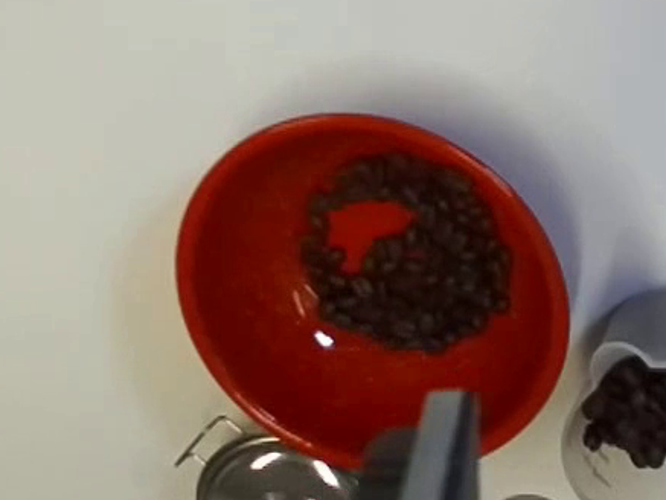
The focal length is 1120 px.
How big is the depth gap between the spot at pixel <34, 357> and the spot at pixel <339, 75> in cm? 12.1
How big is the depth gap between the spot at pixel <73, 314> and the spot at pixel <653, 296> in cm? 11.9
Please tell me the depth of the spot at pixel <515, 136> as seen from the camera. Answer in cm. 46.1
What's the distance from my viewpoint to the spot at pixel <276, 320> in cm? 50.9
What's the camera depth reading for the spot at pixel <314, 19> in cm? 47.1
